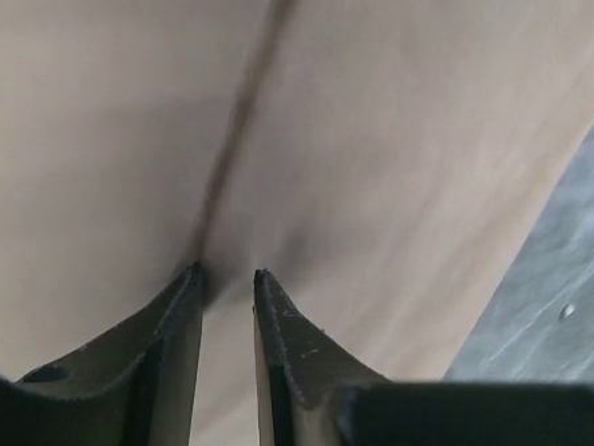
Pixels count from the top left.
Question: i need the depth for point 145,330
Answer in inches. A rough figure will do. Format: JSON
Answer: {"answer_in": 4}

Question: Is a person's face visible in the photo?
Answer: No, it is not.

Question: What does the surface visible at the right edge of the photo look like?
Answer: It is a grey surface with a mottled, slightly shiny appearance.

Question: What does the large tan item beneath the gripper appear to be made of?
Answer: Fabric

